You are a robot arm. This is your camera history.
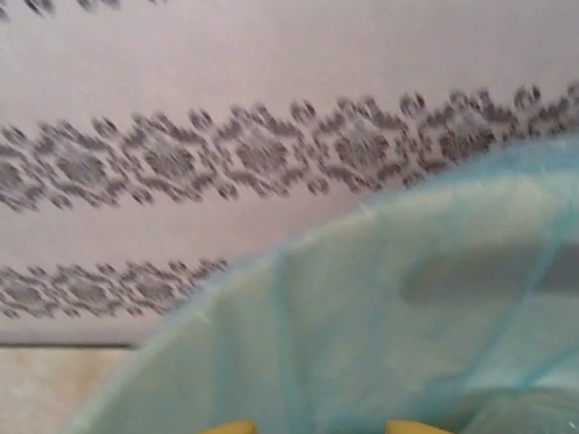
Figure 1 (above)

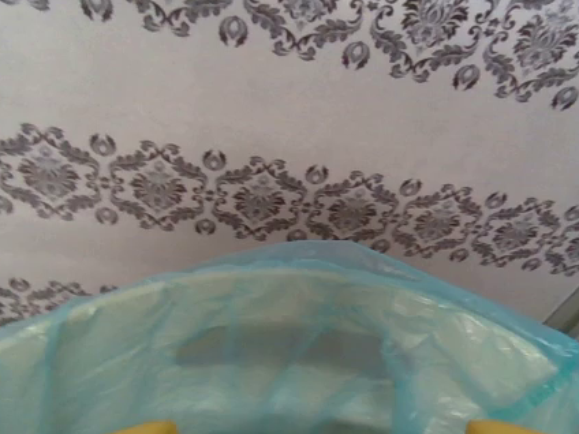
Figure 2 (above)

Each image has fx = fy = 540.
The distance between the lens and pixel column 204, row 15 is 249 mm.
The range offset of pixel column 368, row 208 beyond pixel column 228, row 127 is 48 mm.
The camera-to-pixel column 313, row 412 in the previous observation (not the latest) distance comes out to 191 mm.
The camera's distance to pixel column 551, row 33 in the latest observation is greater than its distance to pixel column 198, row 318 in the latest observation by 81 mm.
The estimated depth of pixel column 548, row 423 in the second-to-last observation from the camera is 215 mm.
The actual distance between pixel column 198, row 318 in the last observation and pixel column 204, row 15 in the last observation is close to 143 mm.
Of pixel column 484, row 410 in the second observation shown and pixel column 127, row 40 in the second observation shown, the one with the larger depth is pixel column 127, row 40 in the second observation shown.
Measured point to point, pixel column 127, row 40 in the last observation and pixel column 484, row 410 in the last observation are 221 mm apart.
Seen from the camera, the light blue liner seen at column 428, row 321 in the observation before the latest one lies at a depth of 188 mm.
